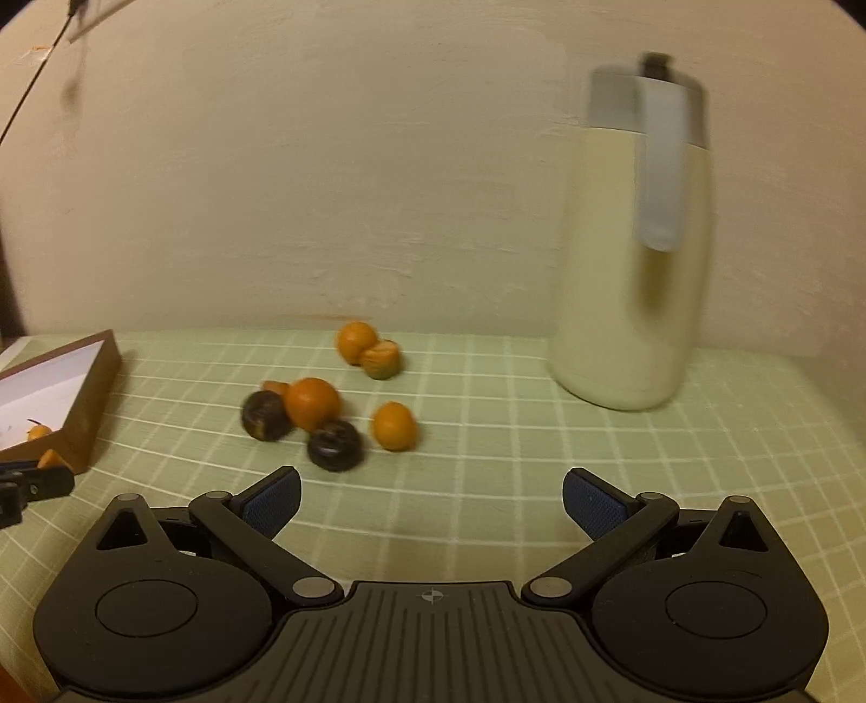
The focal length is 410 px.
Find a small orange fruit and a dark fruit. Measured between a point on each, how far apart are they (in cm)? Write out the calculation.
Small orange fruit: pixel (395, 428), depth: about 26.4 cm
Dark fruit: pixel (266, 420), depth: about 27.6 cm
Offset across the image: about 9.6 cm
Depth offset = 27.6 - 26.4 = 1.2 cm
Distance = sqrt(offset across the image^2 + depth offset^2) = sqrt(9.6^2 + 1.2^2) = 9.7 cm
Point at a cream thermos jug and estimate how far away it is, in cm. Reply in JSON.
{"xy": [638, 223], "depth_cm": 19.1}
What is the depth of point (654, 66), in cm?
17.3
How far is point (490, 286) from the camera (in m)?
0.408
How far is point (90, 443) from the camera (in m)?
0.264
